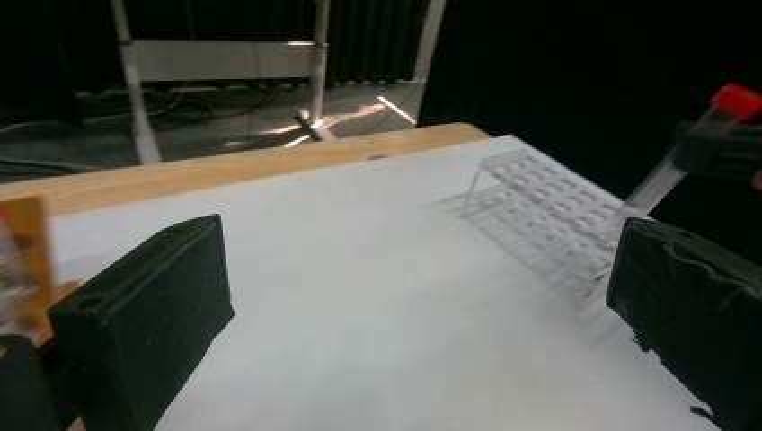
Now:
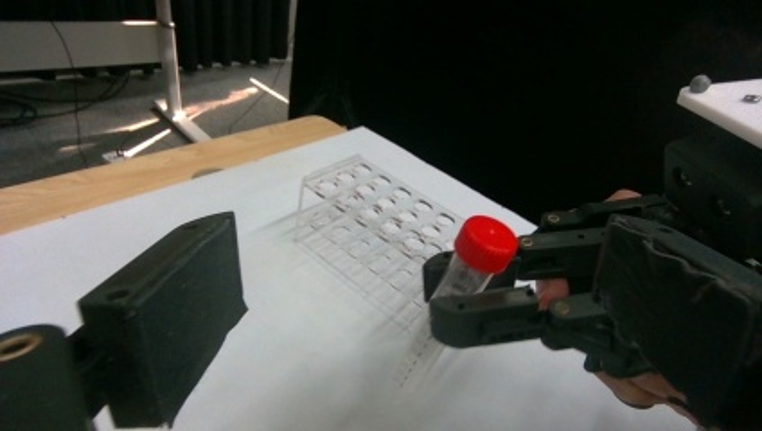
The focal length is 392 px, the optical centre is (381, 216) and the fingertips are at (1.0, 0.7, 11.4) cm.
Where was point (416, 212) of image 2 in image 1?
[581, 200]
